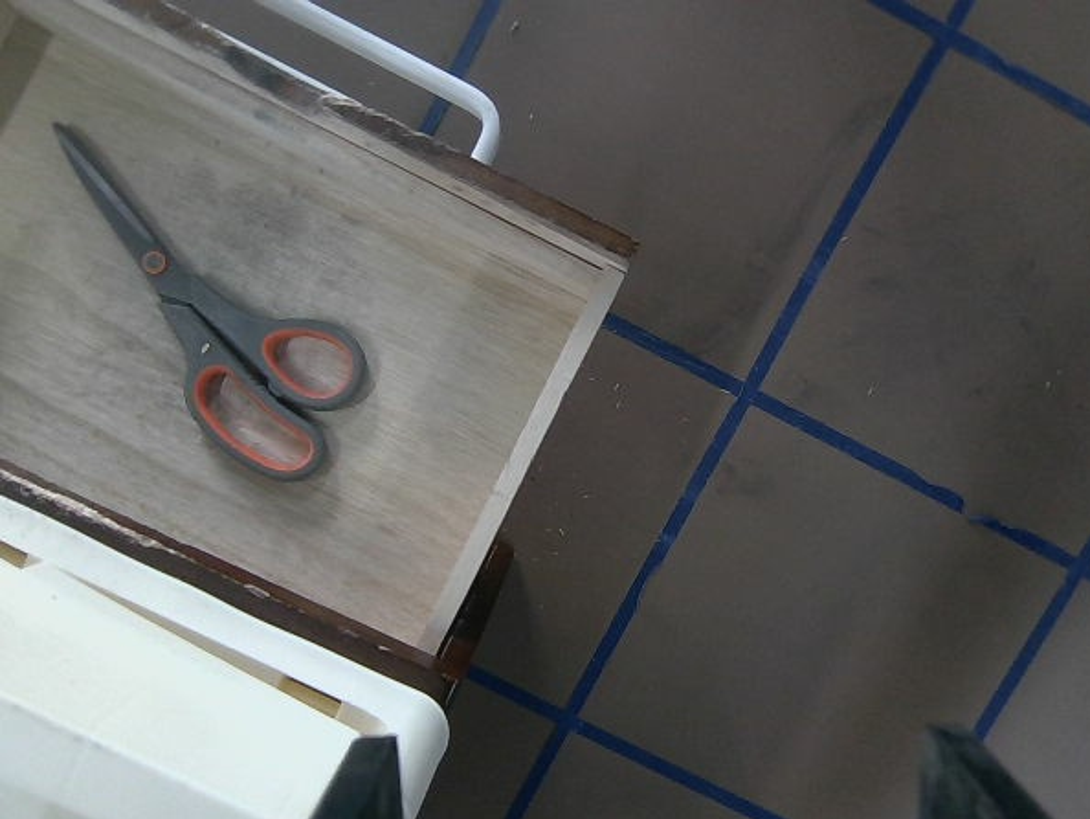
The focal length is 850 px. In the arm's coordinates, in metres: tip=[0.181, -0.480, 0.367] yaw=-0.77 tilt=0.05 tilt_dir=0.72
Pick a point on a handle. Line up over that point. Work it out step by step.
Handle: at (239, 414)
Where the gripper would land: (613, 502)
Gap right in the image ≈ -0.177 m
Gap up in the image ≈ 0.062 m
Image right, in the arm's axes = (cos(yaw), sin(yaw)) = (cos(-0.77), sin(-0.77)) = (0.718, -0.696)
Image up, in the arm's axes = (-sin(yaw), cos(yaw)) = (0.696, 0.718)
Move = gap right × image right + gap up × image up = -0.177 × (0.718, -0.696) + 0.062 × (0.696, 0.718) = (-0.084, 0.168) m
Goal = tip + move = (0.181, -0.480) + (-0.084, 0.168) = (0.097, -0.312) m
Length of the move = √((-0.084)² + 0.168²) = 0.188 m
Lined up before moving (within 0.02 m)? 0.188 ≥ 0.02, so no
